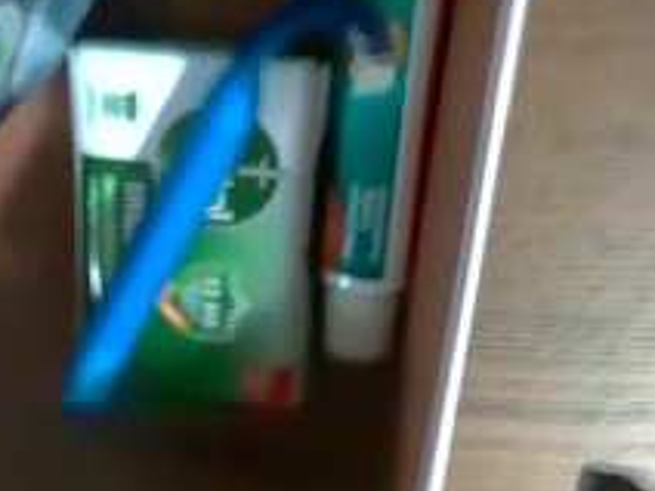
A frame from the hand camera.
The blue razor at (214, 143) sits 21 centimetres from the camera.
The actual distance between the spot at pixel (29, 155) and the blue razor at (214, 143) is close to 6 centimetres.
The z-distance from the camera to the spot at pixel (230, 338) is 24 centimetres.
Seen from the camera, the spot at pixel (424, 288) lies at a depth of 21 centimetres.
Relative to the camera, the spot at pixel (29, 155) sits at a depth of 25 centimetres.
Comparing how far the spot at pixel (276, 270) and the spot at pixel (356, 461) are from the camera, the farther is the spot at pixel (356, 461).
